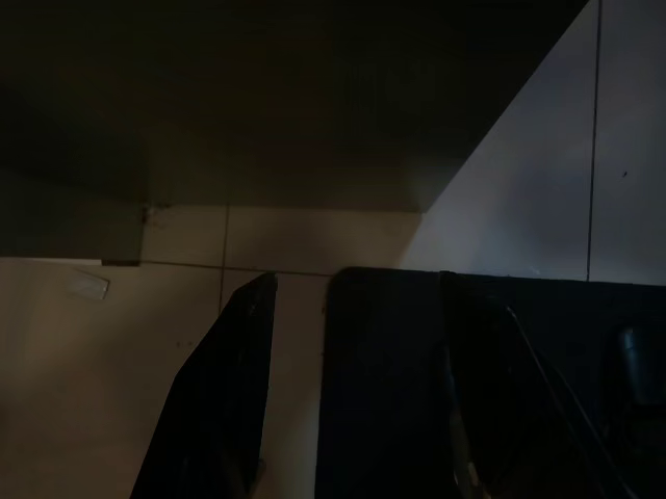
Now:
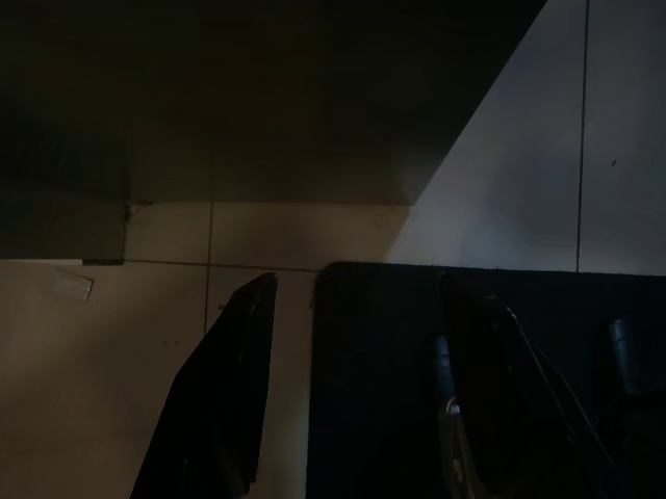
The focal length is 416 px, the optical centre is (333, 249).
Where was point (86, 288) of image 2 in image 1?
[103, 288]
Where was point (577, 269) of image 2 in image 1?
[587, 278]
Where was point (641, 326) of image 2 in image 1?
[651, 337]
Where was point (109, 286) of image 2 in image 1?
[125, 287]
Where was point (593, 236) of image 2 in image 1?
[604, 246]
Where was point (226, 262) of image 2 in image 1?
[240, 265]
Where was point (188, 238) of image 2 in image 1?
[204, 241]
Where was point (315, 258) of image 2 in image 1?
[328, 263]
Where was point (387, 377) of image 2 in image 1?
[397, 382]
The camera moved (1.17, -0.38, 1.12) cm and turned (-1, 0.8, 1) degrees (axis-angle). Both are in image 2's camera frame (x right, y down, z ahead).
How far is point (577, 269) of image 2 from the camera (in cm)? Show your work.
Match in image 1: (587, 278)
Lens distortion: small
Without the rotation = (587, 278) rotated by (1, -0.8, -1) degrees = (579, 266)
Shift in y = 266 - 269 = -3 px, too small to triangulate
Depth by eye ~ 61.9 cm
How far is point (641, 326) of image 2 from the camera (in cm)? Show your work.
Match in image 1: (651, 337)
Lens distortion: small
Without the rotation = (651, 337) rotated by (1, -0.8, -1) degrees = (642, 323)
Shift in y = 323 - 326 = -3 px, too small to triangulate
Depth by eye ~ 60.2 cm
